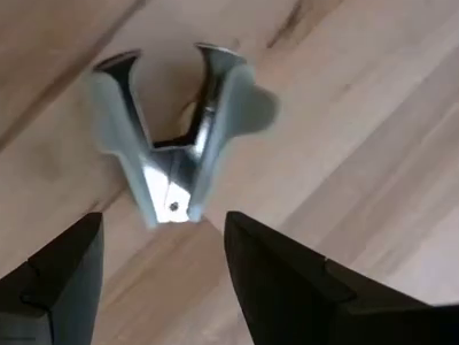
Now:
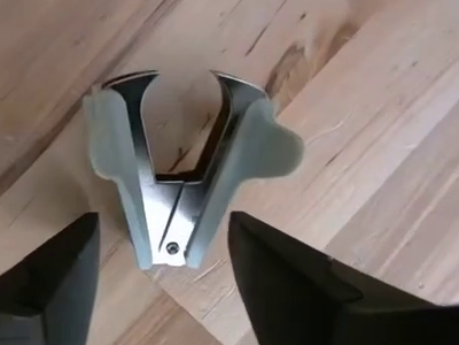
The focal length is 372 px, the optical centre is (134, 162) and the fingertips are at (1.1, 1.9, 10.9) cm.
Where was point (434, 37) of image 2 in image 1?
out of view
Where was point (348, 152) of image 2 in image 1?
[360, 82]
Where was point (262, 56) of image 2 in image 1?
out of view
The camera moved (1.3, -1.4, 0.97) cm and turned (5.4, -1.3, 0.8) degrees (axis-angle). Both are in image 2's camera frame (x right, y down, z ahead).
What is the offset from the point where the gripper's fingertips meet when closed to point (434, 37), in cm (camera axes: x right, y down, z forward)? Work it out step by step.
Match in image 1: out of view, so can't triangulate
Estimated depth ≈ 12.6 cm
Right of the camera ≈ 10.3 cm
Down from the camera ≈ -4.3 cm
Offset = (right, down, depth) − fingertips = (10.3, -4.3, 12.6) − (1.1, 1.9, 10.9) = (9.2, -6.2, 1.7) cm
Is that point where the fingertips would close? no
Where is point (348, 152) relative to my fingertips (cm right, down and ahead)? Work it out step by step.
Match in image 1: (360, 82)
Lens distortion: small
Corrected for the turn = (360, 82) rotated by (-5.4, 1.3, -0.8) degrees = (367, 114)
Disparity in y = 114 − 152 = -38 px
Pixels from centre = 114 − 162 = -48 px
Depth = (focal length × move down − pixels from centre × move ahead) ÷ disparity = (372 × (-1.4) − (-48) × 0.97) ÷ (-38) = (-520.8 − (-46.56)) ÷ (-38) = -474.24 ÷ (-38) = 12.5 cm
Right of the camera = (x − centre x) × depth ÷ focal length = (348 − 134) × 12.5 ÷ 372 = 7.2 cm
Down from the camera = (y − centre y) × depth ÷ focal length = (152 − 162) × 12.5 ÷ 372 = -0.3 cm
Offset = (right, down, depth) − fingertips = (7.2, -0.3, 12.5) − (1.1, 1.9, 10.9) = (6.1, -2.2, 1.6) cm
Is that point where the fingertips would close? no
